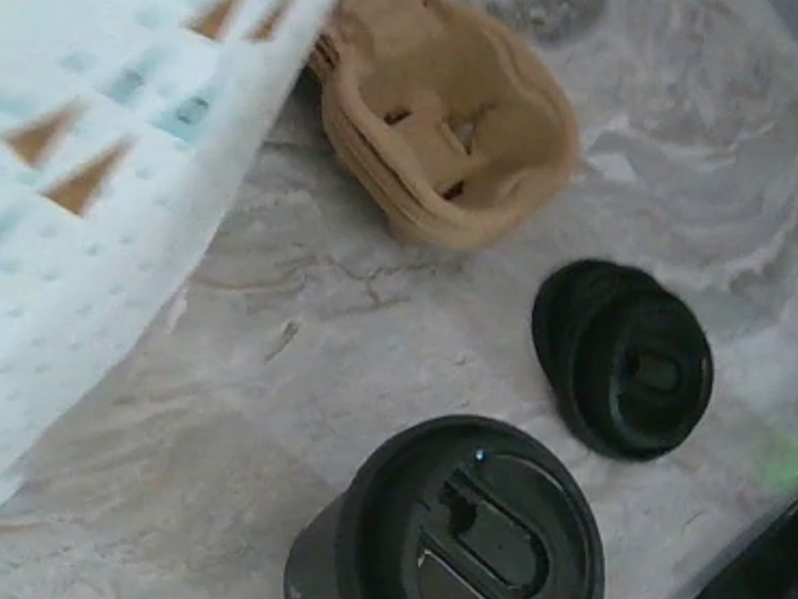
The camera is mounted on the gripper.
**Question:** Should the camera pan left to bring the loose black lid to the centre of the shot?
**Answer:** no

**Question:** To blur out the loose black lid for privacy, which half of the image should I blur, right or left?
**Answer:** right

